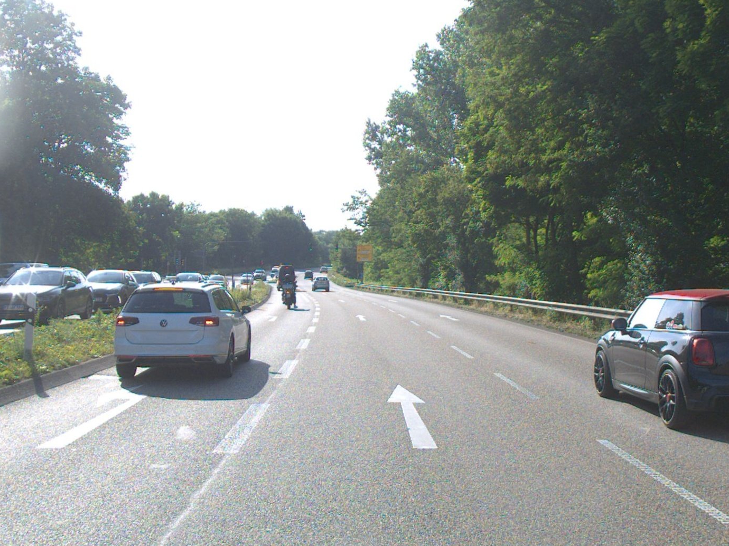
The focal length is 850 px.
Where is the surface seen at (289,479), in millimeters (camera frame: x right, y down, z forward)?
(-585, 1542, 6665)

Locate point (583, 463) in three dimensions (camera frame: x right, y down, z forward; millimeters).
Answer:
(1891, 1574, 7315)

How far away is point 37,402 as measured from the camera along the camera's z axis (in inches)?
429

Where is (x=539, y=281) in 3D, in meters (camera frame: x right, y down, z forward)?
(8.02, 0.38, 38.99)

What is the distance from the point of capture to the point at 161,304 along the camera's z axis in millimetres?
12041

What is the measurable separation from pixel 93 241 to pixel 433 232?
2679cm

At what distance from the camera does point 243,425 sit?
9.17 meters

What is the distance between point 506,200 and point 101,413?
1146 inches

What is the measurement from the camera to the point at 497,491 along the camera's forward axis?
20.6ft

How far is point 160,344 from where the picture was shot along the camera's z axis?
12.1 m

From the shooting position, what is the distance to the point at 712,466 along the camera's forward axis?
7.14 meters

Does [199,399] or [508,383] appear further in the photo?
[508,383]

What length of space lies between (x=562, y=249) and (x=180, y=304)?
28.8 meters

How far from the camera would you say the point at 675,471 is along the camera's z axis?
22.7 ft

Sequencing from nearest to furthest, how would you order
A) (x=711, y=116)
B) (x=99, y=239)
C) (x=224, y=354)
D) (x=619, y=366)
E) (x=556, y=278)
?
1. (x=619, y=366)
2. (x=224, y=354)
3. (x=711, y=116)
4. (x=556, y=278)
5. (x=99, y=239)

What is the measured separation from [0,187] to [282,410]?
52.3m

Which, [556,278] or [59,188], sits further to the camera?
[59,188]

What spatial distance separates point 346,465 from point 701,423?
3.67 metres

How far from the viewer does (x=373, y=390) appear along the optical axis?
12095 millimetres

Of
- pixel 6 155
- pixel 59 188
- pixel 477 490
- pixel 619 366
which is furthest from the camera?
pixel 59 188

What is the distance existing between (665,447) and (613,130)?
16479mm

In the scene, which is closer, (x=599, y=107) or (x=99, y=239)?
(x=599, y=107)

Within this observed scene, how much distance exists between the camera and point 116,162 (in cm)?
7601
